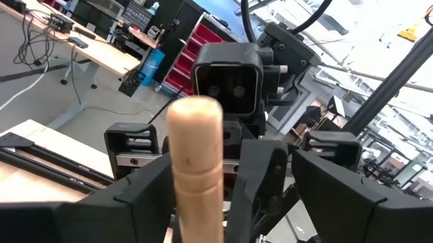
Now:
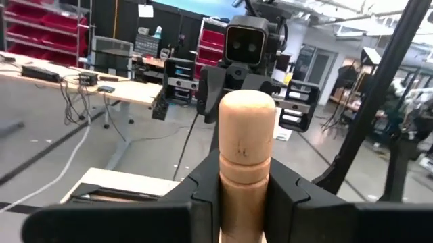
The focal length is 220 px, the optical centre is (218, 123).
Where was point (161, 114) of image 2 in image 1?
[129, 89]
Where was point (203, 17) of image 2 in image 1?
[204, 12]
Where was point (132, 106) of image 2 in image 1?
[101, 71]
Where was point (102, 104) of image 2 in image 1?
[67, 56]
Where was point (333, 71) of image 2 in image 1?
[301, 106]
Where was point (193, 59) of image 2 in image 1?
[180, 47]
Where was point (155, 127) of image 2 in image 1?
[117, 101]
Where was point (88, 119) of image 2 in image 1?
[44, 67]
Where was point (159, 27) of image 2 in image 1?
[157, 3]
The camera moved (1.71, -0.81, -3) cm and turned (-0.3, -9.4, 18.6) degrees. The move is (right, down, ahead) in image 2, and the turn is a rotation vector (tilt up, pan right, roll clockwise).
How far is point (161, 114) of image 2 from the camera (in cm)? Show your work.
In image 1: (129, 89)
Lens distortion: small
Corrected for the turn = (129, 89) rotated by (0.3, 9.4, -18.6) degrees = (162, 113)
Shift in x = 162 − 161 = 1 px, too small to triangulate
Depth by eye ≈ 207.3 cm
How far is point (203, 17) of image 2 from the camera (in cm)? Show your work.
In image 1: (204, 12)
Lens distortion: small
Corrected for the turn = (204, 12) rotated by (0.3, 9.4, -18.6) degrees = (205, 16)
Shift in x = 205 − 203 = 2 px, too small to triangulate
Depth by eye ≈ 441.4 cm
